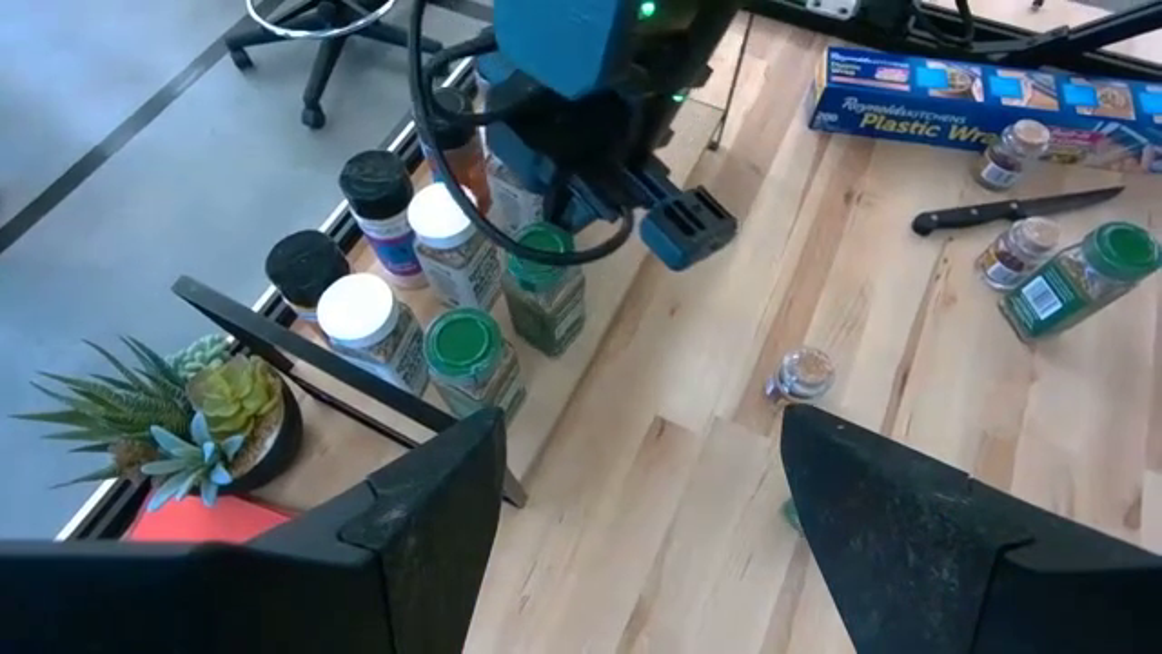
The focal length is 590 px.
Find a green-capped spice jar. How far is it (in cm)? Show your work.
Location: (469, 355)
Edge pixels: (435, 381), (514, 354)
Size in pixels = sqrt((514 - 435)^2 + (381 - 354)^2) = 83 px
True size ≈ 5.0 cm
Distance = focal length * true size / size in pixels = 590 * 5.0 / 83 = 35.5 cm
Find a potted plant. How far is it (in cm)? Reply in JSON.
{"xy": [207, 400], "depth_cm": 39.5}
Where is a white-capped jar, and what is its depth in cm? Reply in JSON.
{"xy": [369, 324], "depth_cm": 33.9}
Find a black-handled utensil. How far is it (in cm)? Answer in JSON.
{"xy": [990, 211], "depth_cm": 54.4}
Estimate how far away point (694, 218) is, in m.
0.303
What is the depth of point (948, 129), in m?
0.574
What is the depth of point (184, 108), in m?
1.717
